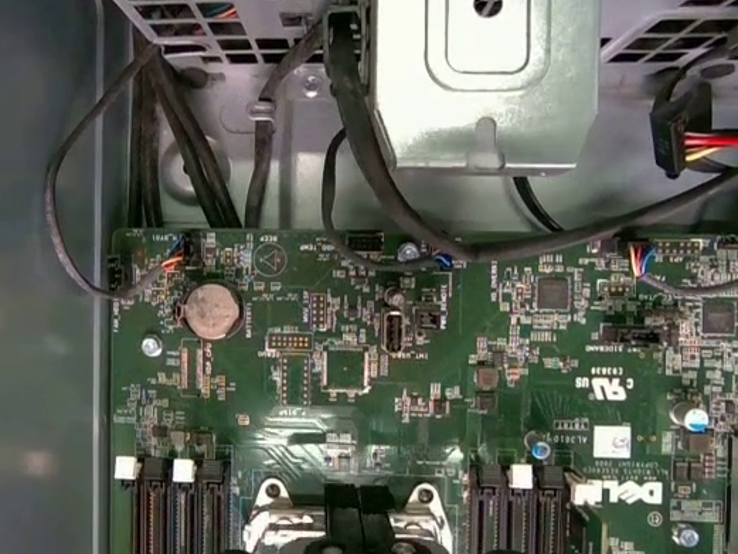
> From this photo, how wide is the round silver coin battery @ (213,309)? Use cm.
2.0 cm
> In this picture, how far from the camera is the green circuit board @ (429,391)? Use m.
0.204 m
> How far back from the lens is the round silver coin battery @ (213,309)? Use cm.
20.2 cm
